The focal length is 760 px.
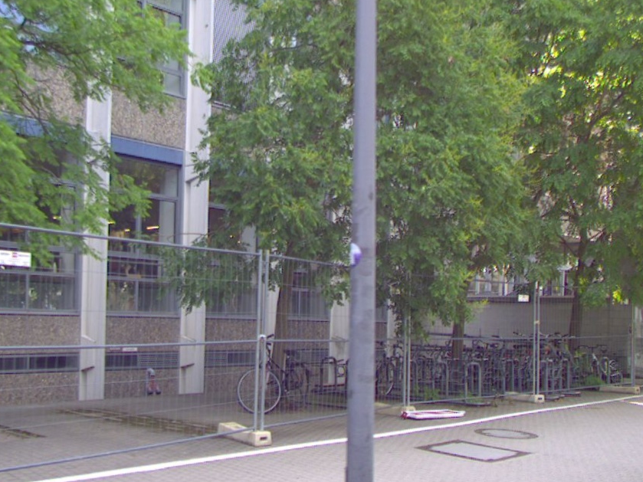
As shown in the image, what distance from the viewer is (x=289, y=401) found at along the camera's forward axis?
11.7 metres

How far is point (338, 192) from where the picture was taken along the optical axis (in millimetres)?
9165

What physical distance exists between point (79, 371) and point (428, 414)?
8050 mm

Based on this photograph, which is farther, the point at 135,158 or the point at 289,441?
the point at 135,158

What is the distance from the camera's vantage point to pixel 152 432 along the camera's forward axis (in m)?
8.31

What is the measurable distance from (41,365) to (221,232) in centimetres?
758

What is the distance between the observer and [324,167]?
9291mm

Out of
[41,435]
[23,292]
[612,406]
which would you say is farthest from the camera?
[23,292]

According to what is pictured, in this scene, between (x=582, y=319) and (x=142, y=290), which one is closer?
(x=142, y=290)

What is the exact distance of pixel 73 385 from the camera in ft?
49.6

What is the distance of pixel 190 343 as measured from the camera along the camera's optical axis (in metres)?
7.07

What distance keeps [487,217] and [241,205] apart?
3613 millimetres

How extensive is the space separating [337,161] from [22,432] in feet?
15.8

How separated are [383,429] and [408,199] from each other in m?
2.70

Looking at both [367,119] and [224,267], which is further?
[224,267]

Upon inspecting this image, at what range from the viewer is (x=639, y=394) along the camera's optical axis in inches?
591

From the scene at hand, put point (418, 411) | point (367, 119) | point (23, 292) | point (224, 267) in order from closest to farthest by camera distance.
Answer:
point (367, 119) < point (418, 411) < point (224, 267) < point (23, 292)

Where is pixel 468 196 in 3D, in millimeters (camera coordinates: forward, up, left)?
(9836, 504, -1775)

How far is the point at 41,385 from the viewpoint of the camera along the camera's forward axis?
47.8 feet

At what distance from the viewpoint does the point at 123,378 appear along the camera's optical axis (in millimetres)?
16062

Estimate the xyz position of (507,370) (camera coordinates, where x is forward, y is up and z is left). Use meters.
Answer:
(14.22, -2.27, -3.32)

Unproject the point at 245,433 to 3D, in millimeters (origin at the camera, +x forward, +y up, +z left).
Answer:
(7912, -1960, 799)

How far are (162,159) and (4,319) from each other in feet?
16.9
